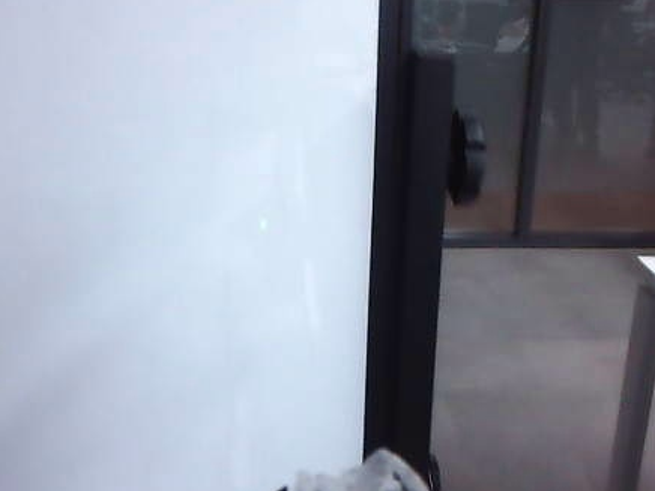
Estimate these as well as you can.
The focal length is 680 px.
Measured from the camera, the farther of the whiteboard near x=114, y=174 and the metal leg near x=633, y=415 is the metal leg.
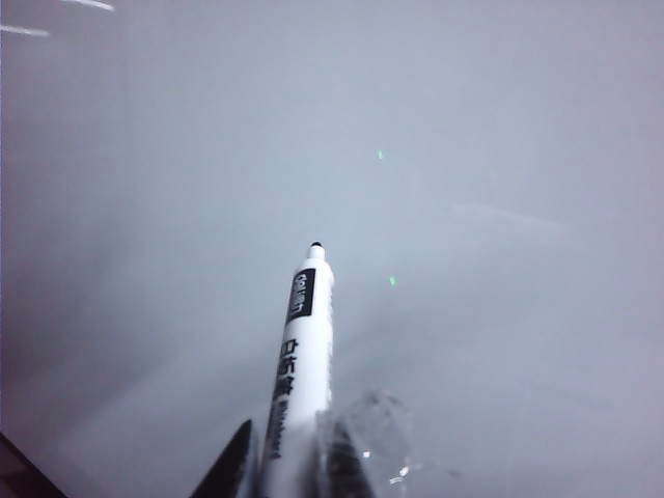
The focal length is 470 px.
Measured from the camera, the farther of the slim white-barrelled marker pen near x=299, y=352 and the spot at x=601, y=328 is the spot at x=601, y=328.
